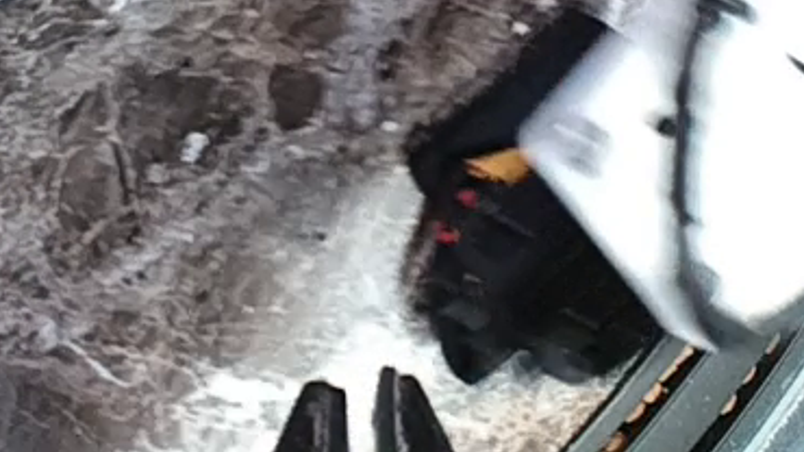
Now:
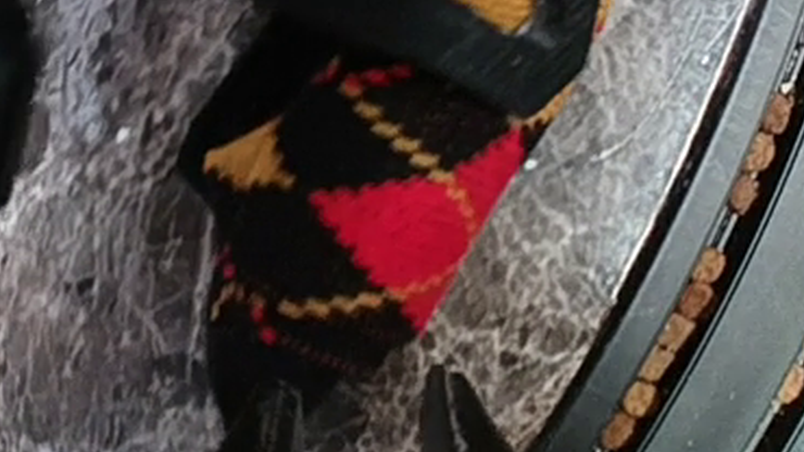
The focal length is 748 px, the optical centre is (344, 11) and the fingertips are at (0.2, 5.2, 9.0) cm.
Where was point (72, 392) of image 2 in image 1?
[274, 325]
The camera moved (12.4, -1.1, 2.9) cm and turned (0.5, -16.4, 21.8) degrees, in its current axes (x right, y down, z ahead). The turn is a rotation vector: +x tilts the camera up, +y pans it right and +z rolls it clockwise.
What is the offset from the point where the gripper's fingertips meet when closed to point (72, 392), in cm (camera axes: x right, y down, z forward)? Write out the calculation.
In image 1: (274, 325)
Lens distortion: too large to triangulate
Depth by eye: about 14.5 cm
Right of the camera: about -6.1 cm
Down from the camera: about 8.5 cm
From the fingertips = (right, down, depth) - fingertips = (-6.1, 8.5, 14.5) - (0.2, 5.2, 9.0) = (-6.3, 3.3, 5.5) cm
Would closing now pinch that exact spot? no
